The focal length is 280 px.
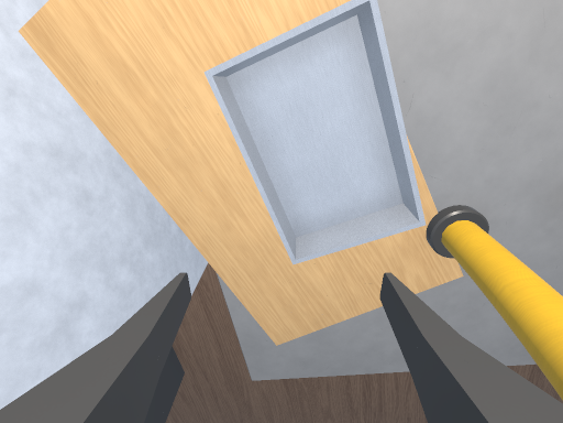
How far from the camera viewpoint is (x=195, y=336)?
1.475 meters

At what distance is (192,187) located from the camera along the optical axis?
1.505 feet

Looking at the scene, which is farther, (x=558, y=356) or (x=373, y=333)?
(x=373, y=333)

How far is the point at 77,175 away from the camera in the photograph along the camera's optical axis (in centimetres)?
58.8

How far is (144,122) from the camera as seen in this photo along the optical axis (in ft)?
1.372

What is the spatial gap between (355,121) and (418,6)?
0.492ft

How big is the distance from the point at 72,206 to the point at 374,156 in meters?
0.591

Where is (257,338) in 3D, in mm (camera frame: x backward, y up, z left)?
(-602, -277, 51)

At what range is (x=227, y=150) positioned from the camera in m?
0.429

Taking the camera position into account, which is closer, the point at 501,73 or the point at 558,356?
the point at 558,356

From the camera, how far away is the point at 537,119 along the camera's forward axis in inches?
15.25

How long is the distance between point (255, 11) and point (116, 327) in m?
0.690

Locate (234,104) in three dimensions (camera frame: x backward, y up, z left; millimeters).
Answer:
(-379, 147, 64)

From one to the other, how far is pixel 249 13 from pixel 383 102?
20.7cm

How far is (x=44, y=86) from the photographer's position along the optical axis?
539 mm

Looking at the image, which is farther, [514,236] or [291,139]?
[514,236]

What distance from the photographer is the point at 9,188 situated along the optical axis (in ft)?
1.485
